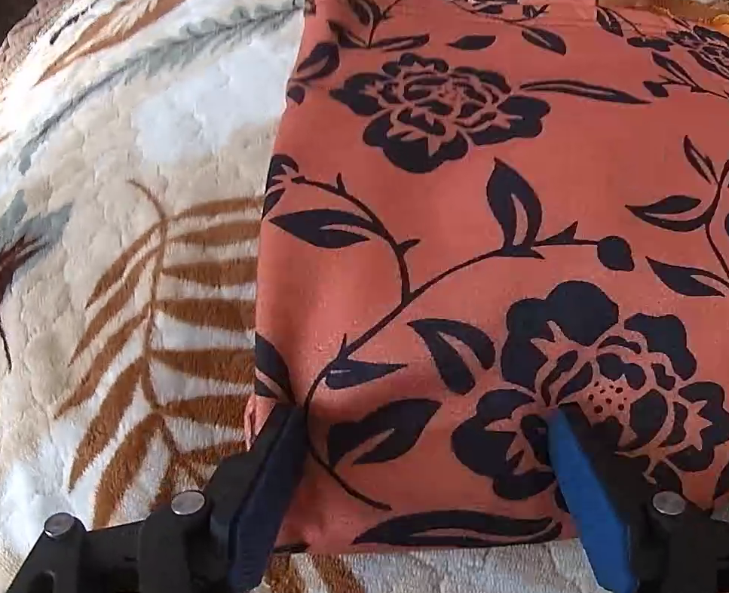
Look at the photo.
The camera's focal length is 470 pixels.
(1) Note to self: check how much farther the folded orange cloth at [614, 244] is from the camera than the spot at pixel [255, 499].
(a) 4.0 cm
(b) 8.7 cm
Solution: a
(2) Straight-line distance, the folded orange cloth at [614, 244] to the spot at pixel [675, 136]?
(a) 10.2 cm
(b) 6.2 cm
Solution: b
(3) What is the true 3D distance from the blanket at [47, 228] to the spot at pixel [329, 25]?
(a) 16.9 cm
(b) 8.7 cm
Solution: a
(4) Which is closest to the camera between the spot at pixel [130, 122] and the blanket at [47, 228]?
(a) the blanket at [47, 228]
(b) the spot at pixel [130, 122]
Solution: a
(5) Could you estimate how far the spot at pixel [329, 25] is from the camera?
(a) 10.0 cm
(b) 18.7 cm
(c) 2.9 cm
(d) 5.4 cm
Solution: b
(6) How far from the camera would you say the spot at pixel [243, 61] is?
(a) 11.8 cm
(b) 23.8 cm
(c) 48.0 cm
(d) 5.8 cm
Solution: b
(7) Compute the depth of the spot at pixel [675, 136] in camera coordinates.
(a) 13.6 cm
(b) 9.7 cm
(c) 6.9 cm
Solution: a
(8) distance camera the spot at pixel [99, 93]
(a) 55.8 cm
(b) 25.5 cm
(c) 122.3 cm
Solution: b
